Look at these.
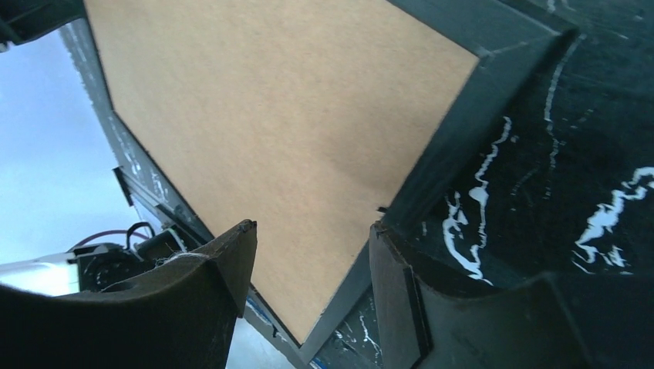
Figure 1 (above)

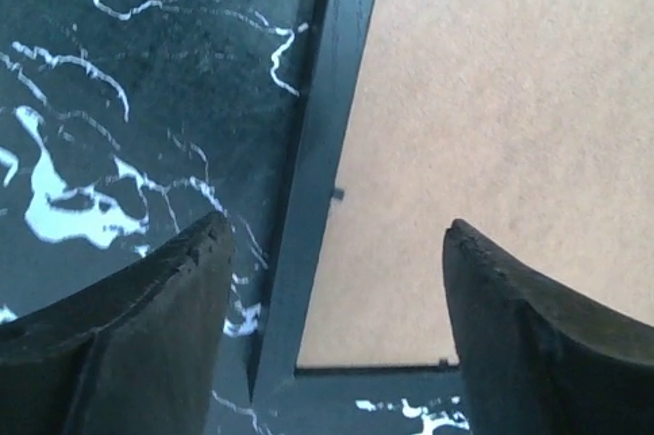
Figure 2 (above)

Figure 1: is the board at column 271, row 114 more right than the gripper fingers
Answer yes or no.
No.
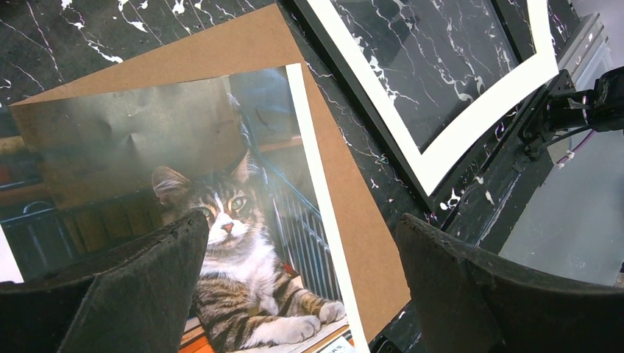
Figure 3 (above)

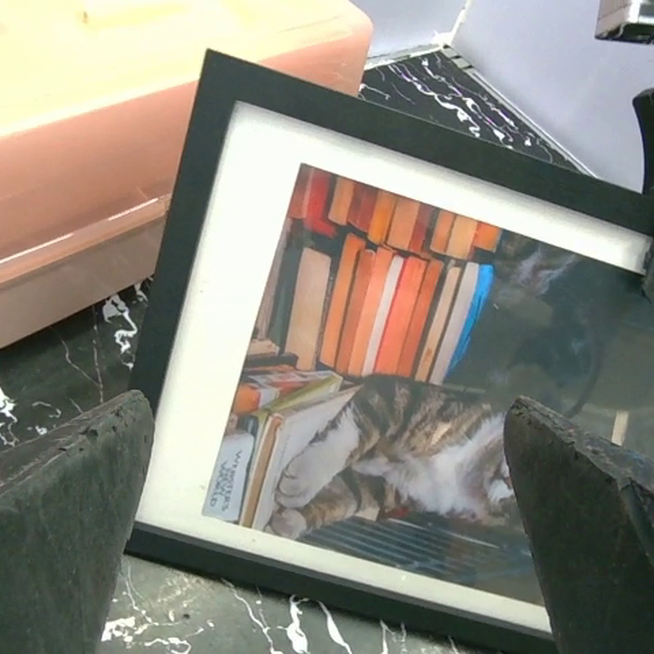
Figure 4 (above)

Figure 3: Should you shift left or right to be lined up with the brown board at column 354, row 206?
Right.
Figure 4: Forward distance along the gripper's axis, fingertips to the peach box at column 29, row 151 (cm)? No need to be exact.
Roughly 24 centimetres.
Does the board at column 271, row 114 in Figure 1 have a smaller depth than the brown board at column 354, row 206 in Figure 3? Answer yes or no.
Yes.
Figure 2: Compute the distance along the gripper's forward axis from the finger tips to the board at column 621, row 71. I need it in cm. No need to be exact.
Roughly 9 centimetres.
